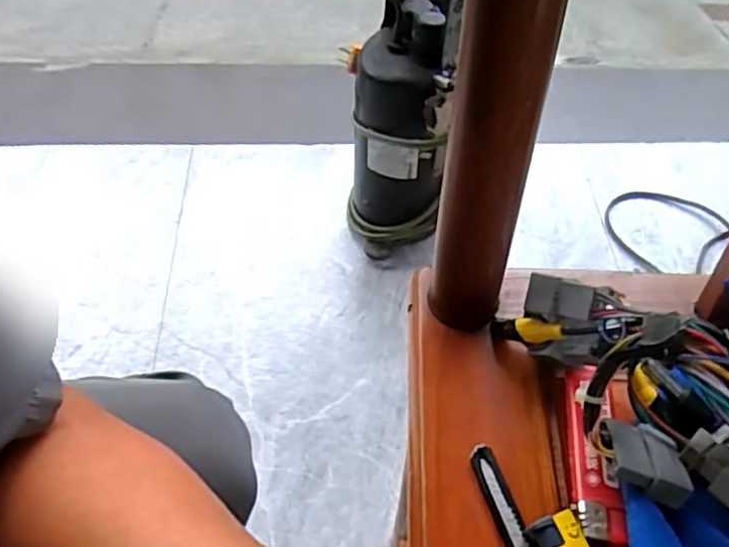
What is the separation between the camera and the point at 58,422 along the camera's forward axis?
31.4cm

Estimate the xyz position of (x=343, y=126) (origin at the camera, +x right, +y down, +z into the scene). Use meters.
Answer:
(-0.033, -0.251, 1.118)

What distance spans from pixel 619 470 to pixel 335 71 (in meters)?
0.985

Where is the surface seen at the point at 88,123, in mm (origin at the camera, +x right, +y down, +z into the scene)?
(-481, -264, 1182)

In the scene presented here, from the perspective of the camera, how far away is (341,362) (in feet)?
2.586

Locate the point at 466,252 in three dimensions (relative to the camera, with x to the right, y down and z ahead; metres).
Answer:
(0.049, -0.010, 0.312)

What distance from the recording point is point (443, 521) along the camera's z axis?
0.279m

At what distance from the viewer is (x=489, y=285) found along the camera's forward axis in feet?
1.063

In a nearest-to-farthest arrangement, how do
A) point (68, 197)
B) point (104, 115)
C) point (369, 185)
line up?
point (369, 185) < point (68, 197) < point (104, 115)

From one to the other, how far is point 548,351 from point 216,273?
616 mm

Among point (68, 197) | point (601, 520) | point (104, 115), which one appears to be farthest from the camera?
point (104, 115)

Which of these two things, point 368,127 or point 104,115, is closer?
point 368,127

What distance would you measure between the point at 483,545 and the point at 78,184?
83.5cm

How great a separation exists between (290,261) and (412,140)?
9.62 inches

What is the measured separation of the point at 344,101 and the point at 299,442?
1.950 ft

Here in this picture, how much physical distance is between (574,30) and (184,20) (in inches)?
31.02

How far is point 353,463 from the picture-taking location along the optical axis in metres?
0.727

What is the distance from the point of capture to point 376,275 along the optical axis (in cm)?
86.6

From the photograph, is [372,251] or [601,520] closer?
[601,520]

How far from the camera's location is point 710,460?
276mm

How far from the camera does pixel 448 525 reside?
0.278m

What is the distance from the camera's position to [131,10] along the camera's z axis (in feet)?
4.300

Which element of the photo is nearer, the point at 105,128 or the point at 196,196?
the point at 196,196
